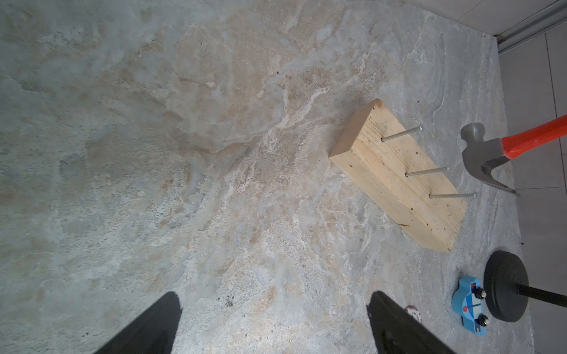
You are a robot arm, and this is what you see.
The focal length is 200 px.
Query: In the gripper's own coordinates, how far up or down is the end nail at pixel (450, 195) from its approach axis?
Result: down 0.042 m
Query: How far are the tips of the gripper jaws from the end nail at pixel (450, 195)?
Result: 0.289 m
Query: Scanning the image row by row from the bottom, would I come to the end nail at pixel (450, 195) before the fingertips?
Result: no
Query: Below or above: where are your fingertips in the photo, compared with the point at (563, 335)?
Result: above
